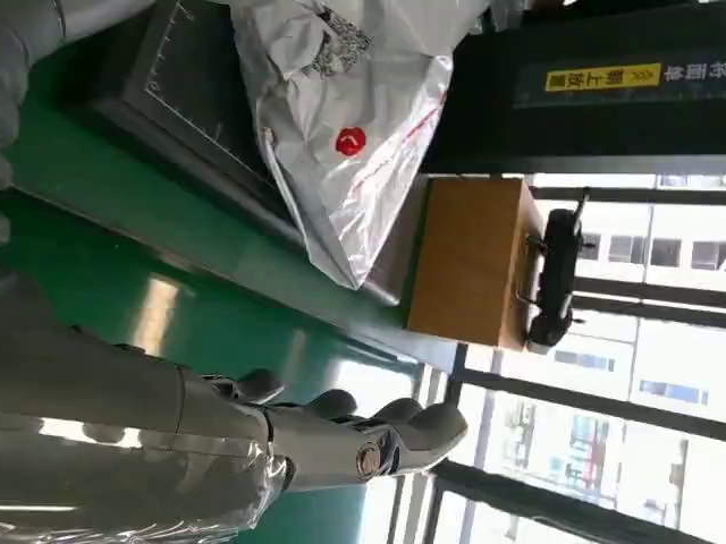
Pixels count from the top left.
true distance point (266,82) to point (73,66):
3.9 inches.
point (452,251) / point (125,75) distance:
18.6 inches.
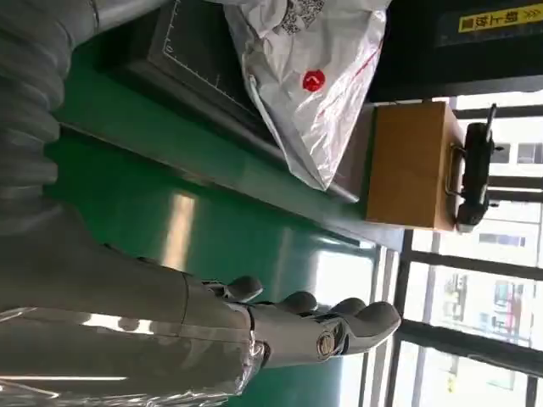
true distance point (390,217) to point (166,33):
18.8 inches.
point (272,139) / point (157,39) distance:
5.4 inches.
